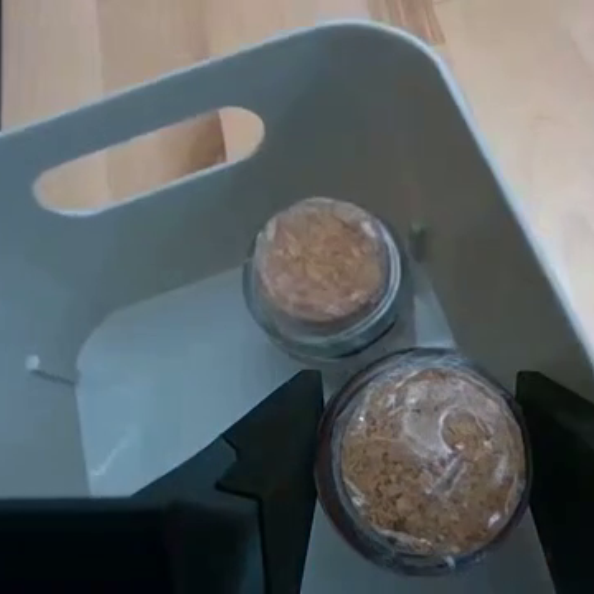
side offset from the gripper to the pale grey tray at <137, 357> (centimetres; use signs: + is right): -8.9
the pale grey tray at <137, 357> offset from the gripper tips along pointing direction (centimetres): 6.6
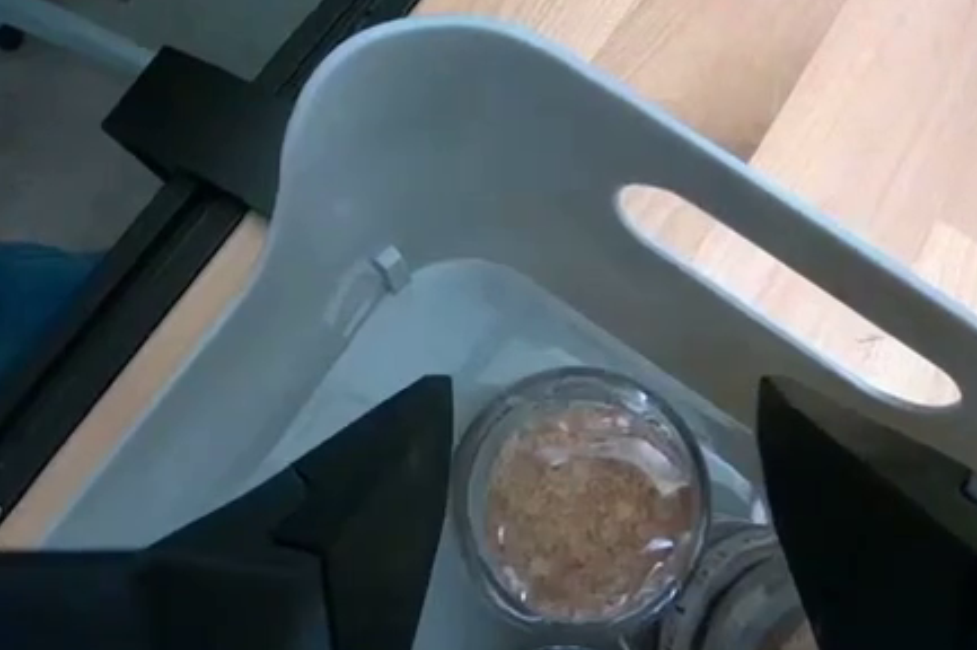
side offset from the gripper to the pale tray at <486, 116> (centimetres; count right as positive): -1.8
the pale tray at <486, 116> offset from the gripper tips along pointing direction (centimetres): 1.6
